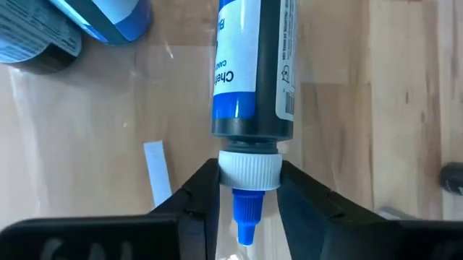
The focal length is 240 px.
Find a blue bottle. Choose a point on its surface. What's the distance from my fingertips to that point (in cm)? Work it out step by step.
Where the fingertips would meet: pixel (254, 173), depth ≈ 11.0 cm
Blue bottle: pixel (255, 78), depth ≈ 8.2 cm
Forward = object depth − fingertip depth = 8.2 − 11.0 = -2.8 cm
Right of the fingertips ≈ -0.2 cm
Down from the fingertips ≈ -3.8 cm
Distance = √(forward² + right² + down²) = √((-2.8)² + (-0.2)² + (-3.8)²) = 4.7 cm
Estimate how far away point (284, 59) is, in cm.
8.6
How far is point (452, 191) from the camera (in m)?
0.13
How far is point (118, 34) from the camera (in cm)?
10.4
